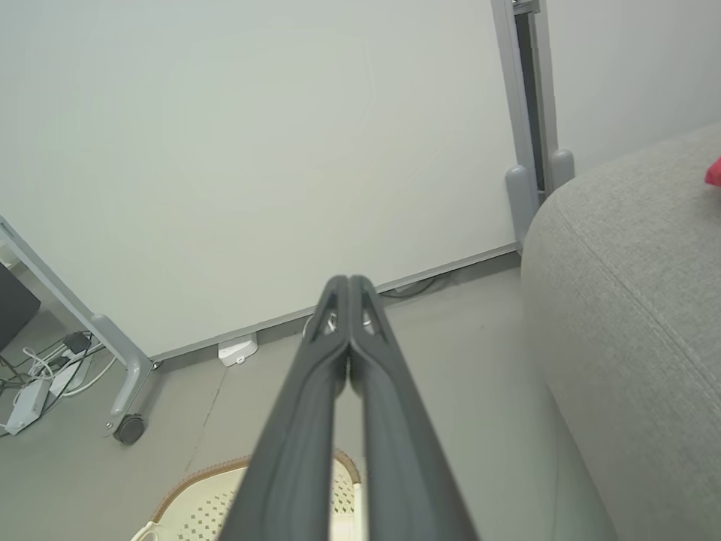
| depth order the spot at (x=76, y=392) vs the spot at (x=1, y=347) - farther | the spot at (x=1, y=347) |
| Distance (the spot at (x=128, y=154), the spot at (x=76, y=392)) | 85 cm |
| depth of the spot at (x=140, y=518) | 65 cm |
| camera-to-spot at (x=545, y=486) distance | 48 cm |
